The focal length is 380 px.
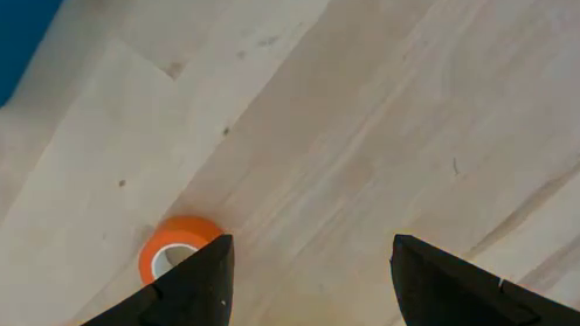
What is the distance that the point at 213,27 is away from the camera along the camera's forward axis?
232 mm

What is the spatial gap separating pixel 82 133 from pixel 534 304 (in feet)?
0.874

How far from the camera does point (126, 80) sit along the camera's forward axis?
0.242 meters

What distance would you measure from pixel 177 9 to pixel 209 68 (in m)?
0.039

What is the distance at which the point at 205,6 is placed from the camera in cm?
22.8

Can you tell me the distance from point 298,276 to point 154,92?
6.55 inches

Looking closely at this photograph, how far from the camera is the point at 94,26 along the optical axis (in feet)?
0.761

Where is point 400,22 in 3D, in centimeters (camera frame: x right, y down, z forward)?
(6.5, -8.3, 23.0)

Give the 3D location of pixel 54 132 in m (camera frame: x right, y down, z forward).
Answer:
(-0.162, -0.021, 0.253)

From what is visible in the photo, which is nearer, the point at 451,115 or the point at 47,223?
the point at 451,115

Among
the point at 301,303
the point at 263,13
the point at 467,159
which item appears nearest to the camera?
the point at 263,13

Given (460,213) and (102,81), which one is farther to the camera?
(460,213)

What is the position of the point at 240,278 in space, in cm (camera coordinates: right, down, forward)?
(-3.8, 8.9, 28.5)

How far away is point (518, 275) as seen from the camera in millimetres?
280

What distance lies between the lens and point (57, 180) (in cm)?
26.3

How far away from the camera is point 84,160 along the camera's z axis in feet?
0.848

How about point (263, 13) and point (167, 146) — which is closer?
point (263, 13)

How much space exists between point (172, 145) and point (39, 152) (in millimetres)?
96

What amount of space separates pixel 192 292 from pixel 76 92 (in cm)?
22.5

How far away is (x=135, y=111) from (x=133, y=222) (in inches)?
3.26

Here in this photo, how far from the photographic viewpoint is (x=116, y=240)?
10.90 inches

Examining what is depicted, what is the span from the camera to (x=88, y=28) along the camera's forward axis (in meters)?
0.233

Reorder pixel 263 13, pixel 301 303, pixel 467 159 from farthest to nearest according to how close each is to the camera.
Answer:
pixel 301 303 → pixel 467 159 → pixel 263 13
